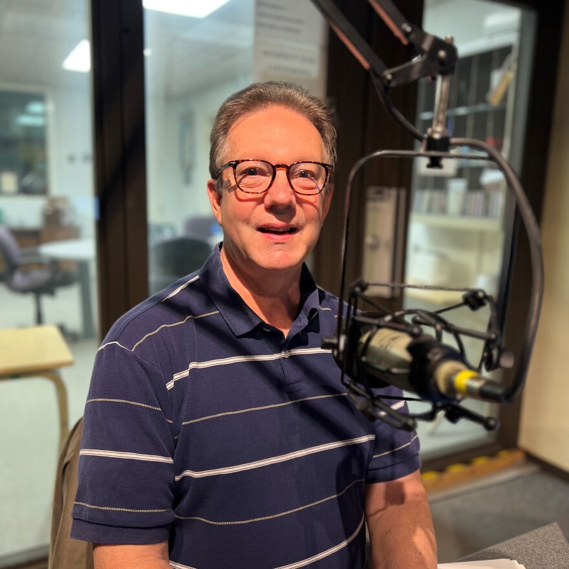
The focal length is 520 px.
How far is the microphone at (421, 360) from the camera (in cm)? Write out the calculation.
Opposite edges: (359, 339), (498, 396)
Real span across the view ≈ 12.1 cm
Span in pixels = √((498 − 359)² + (396 − 339)²) = 150 px
Distance from the camera = focal length × real span / span in pixels = 520 × 12.1 / 150 = 41.9 cm
